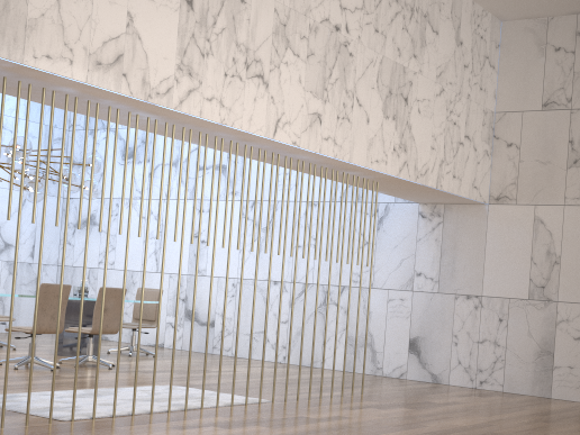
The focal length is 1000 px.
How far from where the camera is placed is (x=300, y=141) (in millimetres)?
9660

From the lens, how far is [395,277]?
14500 mm

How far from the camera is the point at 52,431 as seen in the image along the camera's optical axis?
688cm

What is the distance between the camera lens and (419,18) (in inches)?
467

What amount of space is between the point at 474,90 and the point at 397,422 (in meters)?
5.59

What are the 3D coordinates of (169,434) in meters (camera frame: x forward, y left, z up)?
(7.24, 0.89, -1.60)

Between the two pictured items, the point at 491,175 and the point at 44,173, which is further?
the point at 491,175

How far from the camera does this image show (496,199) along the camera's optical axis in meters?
13.9

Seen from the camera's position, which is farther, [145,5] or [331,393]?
[331,393]

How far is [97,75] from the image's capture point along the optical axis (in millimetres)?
7191

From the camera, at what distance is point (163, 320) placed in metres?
16.6

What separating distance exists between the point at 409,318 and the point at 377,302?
551mm

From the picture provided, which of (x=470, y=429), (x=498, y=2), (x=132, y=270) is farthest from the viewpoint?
(x=132, y=270)

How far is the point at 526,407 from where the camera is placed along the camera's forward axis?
11731 mm

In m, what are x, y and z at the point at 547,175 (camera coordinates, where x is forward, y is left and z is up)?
(13.54, -3.35, 0.53)

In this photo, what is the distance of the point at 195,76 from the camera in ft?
26.9

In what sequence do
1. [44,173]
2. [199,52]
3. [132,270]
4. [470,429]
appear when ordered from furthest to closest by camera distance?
[132,270] → [44,173] → [470,429] → [199,52]

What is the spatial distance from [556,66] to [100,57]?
808cm

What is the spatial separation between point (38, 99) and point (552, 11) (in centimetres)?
799

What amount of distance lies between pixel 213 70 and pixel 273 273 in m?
7.46

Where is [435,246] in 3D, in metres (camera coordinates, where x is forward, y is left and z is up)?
(14.23, -2.01, -0.42)

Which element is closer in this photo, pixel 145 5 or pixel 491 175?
pixel 145 5

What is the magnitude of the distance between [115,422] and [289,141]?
326 centimetres
